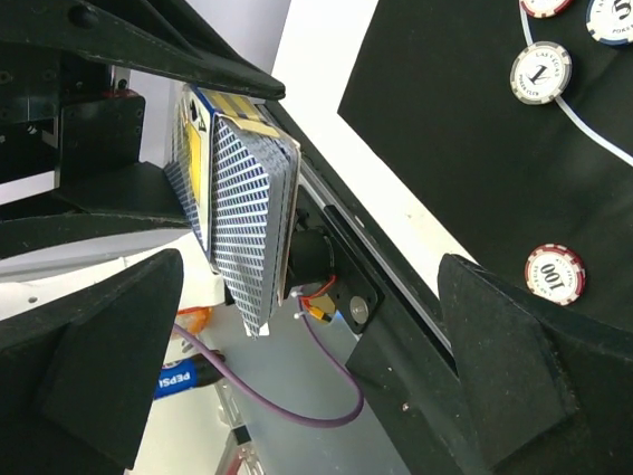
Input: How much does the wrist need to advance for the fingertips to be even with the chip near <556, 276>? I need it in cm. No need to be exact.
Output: 7
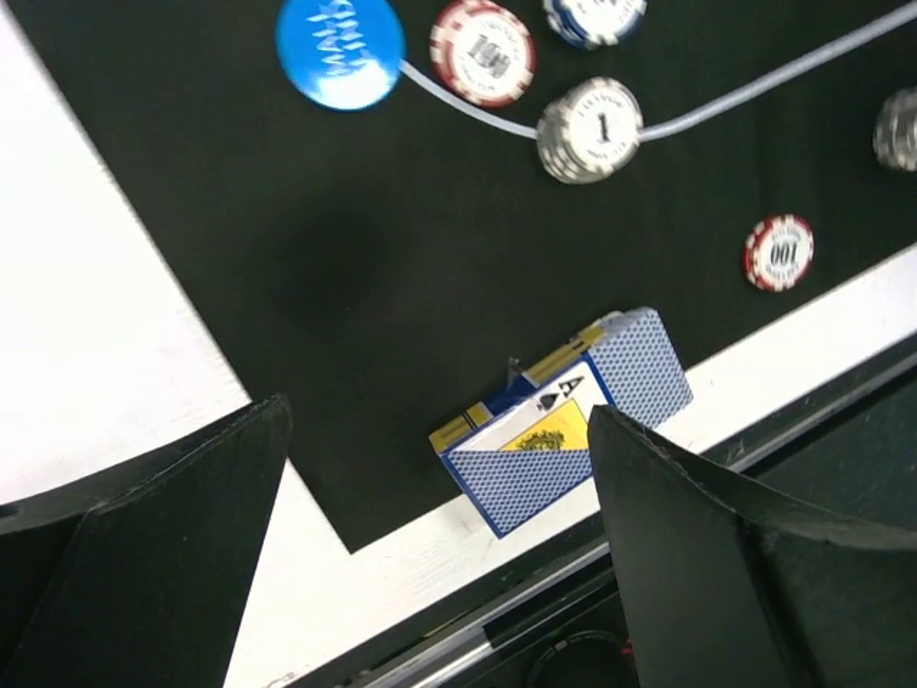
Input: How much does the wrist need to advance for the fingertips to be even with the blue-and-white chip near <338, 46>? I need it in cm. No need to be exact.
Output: 16
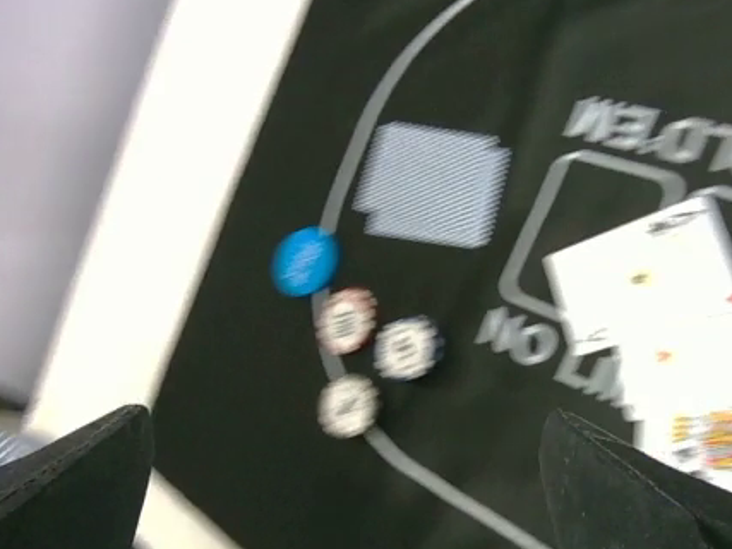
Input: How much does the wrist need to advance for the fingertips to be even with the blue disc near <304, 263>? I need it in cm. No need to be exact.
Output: 28
